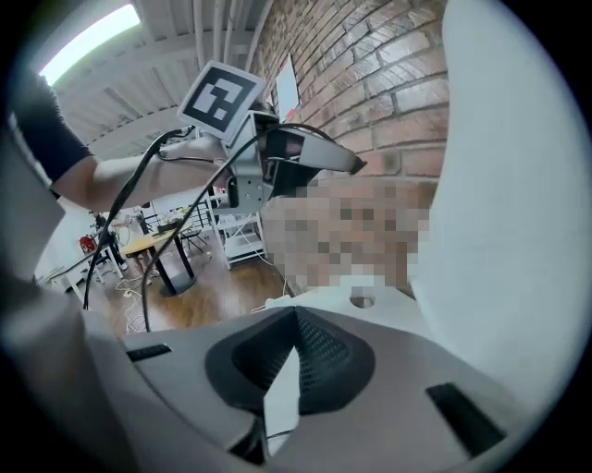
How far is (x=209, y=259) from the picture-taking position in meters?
2.158

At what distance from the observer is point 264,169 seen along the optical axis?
0.122 metres

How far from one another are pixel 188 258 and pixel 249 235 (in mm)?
1265

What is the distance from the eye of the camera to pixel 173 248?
2.566 meters

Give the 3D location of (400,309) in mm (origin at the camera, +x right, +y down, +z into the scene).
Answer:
(222, 159, 234)

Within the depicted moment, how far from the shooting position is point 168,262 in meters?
2.046

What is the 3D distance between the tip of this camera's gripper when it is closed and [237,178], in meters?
0.126

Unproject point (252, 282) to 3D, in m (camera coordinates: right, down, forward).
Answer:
(-0.508, 0.564, 1.550)

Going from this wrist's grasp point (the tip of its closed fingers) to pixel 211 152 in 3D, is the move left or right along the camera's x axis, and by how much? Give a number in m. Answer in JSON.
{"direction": "left", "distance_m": 0.081}

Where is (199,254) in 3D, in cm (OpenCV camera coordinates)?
(-184.2, 38.9, 235.8)

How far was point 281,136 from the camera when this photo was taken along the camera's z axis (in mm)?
117

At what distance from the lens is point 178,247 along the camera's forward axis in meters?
1.535

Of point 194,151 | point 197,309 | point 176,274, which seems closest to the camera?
point 194,151

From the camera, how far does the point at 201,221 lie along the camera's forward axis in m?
3.955

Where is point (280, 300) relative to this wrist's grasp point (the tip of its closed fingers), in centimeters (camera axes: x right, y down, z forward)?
(-2.4, 8.7, 17.0)

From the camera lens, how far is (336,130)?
34.2 cm

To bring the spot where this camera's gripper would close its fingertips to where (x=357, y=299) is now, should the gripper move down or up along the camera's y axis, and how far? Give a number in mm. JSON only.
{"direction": "down", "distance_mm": 102}

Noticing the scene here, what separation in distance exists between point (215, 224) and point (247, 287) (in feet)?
2.929

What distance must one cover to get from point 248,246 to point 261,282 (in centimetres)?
74.7

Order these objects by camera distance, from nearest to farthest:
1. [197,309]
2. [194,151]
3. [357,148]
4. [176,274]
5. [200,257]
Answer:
[194,151] < [357,148] < [197,309] < [176,274] < [200,257]

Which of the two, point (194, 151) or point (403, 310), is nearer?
point (194, 151)

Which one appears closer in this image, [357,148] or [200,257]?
[357,148]

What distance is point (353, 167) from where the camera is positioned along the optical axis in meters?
0.153

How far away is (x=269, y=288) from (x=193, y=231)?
2.459 meters

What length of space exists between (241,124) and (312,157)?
0.240ft

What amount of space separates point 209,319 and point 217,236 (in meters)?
1.006
